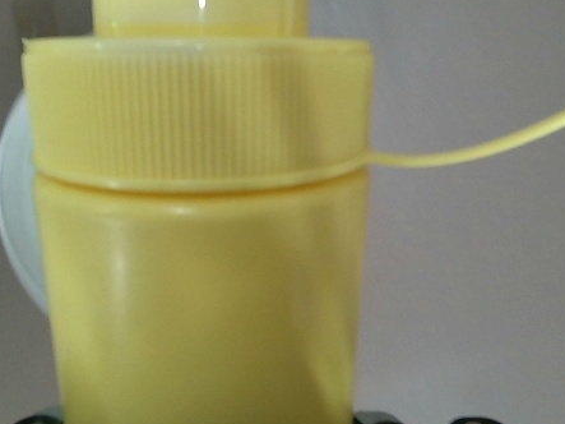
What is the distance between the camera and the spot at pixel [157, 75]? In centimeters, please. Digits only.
6.1
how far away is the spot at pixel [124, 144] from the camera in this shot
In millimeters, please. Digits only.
64
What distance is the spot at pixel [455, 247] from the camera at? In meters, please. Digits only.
0.319
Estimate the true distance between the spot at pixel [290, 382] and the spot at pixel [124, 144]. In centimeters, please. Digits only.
4.5
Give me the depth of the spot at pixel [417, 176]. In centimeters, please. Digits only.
30.4
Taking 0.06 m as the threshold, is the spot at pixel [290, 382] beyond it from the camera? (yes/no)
yes
